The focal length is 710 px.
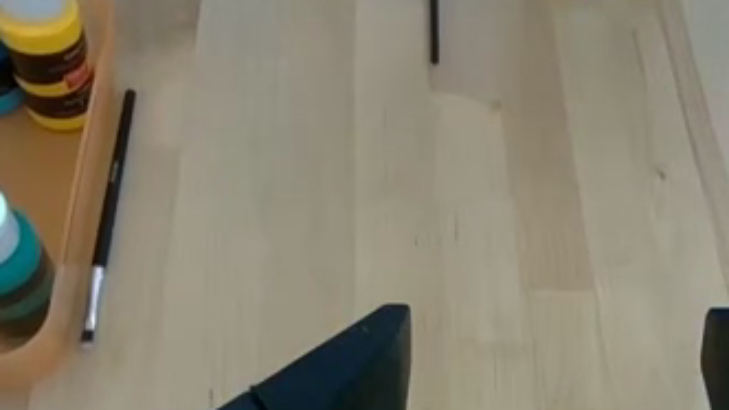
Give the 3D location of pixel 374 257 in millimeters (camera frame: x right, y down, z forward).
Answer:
(7, 29, 391)

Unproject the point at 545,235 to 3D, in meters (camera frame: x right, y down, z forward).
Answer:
(0.109, 0.018, 0.416)

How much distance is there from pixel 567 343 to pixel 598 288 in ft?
0.138

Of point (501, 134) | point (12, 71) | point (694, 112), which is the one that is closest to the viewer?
point (12, 71)

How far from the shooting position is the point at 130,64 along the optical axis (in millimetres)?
424

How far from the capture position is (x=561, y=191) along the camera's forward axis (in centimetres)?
43.2

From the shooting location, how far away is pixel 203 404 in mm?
343

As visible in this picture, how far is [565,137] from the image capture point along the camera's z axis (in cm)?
45.3

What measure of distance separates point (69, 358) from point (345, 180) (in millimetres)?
161

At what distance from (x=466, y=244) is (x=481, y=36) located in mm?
160

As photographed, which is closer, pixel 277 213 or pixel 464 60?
pixel 277 213

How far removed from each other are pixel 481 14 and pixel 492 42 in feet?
0.085

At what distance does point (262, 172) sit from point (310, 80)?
0.232 feet

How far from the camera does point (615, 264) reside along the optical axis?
1.361 feet

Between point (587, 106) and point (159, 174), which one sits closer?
point (159, 174)

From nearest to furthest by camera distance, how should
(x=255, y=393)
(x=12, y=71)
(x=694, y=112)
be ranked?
1. (x=255, y=393)
2. (x=12, y=71)
3. (x=694, y=112)

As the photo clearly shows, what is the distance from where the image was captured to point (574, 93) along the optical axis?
1.553ft

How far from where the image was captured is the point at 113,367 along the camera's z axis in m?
0.346

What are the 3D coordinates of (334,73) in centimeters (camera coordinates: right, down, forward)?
(-1.6, -8.0, 44.5)

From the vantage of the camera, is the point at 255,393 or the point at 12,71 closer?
the point at 255,393

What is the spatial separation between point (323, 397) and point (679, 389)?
368mm

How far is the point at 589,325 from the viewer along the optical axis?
0.392 m

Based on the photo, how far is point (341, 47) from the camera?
455 millimetres
